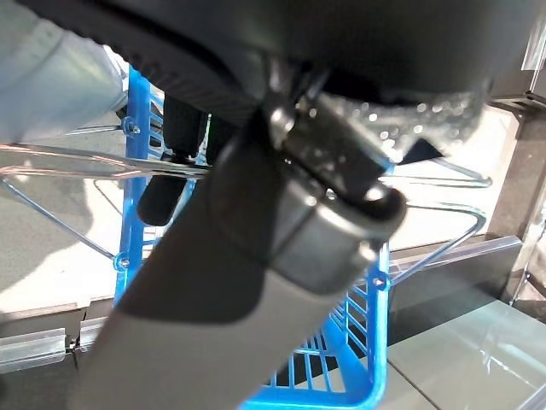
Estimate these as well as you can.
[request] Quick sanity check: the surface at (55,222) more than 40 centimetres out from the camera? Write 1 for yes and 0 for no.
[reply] 1
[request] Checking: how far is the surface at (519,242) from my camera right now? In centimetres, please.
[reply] 112.4 centimetres from the camera.
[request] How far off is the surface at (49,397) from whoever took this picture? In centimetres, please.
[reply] Its depth is about 43.2 centimetres.
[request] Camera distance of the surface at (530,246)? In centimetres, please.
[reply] Approximately 118.1 centimetres.
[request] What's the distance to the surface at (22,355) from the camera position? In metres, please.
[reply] I'd estimate 0.396 metres.
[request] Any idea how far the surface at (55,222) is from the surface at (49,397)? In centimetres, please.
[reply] Best guess: 31.4 centimetres.
